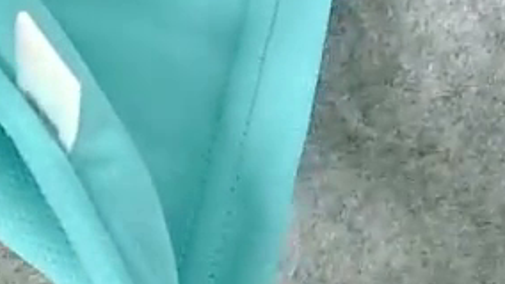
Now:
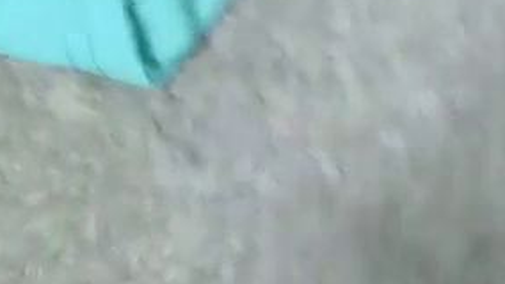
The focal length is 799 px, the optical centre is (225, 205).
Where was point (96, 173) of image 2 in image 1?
hidden
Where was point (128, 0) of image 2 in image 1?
moved
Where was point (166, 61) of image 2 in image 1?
moved
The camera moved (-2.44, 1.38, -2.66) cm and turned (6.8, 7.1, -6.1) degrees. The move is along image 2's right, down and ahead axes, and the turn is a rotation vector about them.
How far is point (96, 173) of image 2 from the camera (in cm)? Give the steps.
In image 1: hidden, so can't triangulate
Depth: about 23.7 cm
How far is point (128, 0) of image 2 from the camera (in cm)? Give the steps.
In image 1: it moved, so can't triangulate
Depth: about 23.0 cm
